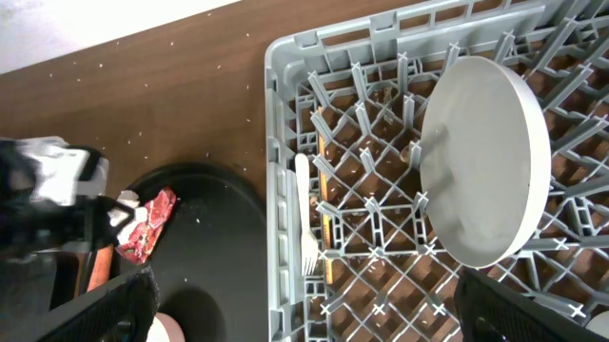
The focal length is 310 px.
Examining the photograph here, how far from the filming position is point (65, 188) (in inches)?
13.75

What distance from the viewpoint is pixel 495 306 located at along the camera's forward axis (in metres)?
0.076

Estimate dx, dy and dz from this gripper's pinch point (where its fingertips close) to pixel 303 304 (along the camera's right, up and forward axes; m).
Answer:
(0.002, -0.133, 0.289)

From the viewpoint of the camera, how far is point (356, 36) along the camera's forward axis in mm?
423

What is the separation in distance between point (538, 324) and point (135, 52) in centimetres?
74.2

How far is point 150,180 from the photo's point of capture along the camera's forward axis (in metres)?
0.519

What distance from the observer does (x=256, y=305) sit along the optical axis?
0.418 m

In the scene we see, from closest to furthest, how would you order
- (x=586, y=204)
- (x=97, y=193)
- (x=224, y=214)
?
(x=586, y=204) → (x=97, y=193) → (x=224, y=214)

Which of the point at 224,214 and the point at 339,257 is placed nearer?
the point at 339,257

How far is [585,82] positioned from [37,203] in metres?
0.621

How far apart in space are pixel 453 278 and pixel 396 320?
0.083 m

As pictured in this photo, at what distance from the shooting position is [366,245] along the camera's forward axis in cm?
38.9

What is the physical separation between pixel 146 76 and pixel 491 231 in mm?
626

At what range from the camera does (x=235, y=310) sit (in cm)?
42.6

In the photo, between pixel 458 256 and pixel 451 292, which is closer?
pixel 458 256

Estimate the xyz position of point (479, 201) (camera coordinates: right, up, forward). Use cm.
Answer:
(15.7, -2.8, 27.1)

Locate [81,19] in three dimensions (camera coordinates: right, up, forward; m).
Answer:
(-0.441, 0.302, 0.612)

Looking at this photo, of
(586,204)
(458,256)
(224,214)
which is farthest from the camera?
(224,214)

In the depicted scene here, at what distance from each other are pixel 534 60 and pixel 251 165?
15.71 inches

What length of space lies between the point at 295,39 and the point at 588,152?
367mm

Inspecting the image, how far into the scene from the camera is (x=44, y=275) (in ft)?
1.798

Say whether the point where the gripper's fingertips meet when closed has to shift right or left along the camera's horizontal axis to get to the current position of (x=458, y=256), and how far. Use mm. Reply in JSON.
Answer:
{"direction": "right", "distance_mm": 146}

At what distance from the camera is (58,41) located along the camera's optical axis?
667mm

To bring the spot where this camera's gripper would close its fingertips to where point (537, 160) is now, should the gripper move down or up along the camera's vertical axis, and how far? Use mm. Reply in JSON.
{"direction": "up", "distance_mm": 41}

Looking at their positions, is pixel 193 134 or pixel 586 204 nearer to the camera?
pixel 586 204

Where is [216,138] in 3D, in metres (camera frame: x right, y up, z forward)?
(-0.142, 0.053, 0.515)

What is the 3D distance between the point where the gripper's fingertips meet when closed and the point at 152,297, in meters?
0.046
